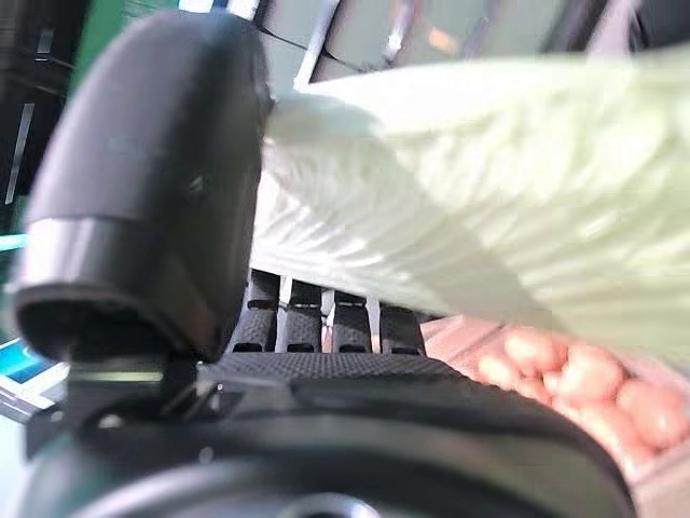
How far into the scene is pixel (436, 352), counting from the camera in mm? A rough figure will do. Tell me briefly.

It's 730 mm away.

